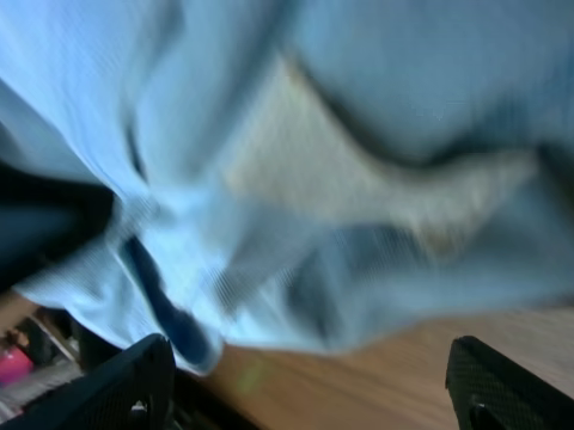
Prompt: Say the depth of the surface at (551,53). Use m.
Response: Roughly 0.063 m.

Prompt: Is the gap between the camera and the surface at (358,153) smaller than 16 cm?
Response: yes

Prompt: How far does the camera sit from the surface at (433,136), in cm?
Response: 8.6 cm from the camera.

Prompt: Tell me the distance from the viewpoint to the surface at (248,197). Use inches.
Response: 5.0 in, roughly.

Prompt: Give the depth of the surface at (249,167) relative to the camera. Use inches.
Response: 4.8 in, roughly.

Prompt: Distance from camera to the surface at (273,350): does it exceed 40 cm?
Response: no

